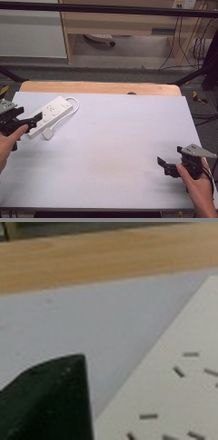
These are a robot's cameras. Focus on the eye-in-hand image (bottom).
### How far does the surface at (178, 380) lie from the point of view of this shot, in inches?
The depth is 9.1 inches.

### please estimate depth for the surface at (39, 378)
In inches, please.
Around 3.7 inches.

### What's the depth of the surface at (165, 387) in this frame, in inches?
Close to 9.0 inches.

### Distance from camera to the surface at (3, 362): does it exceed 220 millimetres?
Yes.

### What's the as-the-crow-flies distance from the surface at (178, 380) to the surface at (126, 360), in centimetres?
Around 5.3 centimetres.

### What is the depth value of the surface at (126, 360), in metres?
The surface at (126, 360) sits about 0.280 metres away.

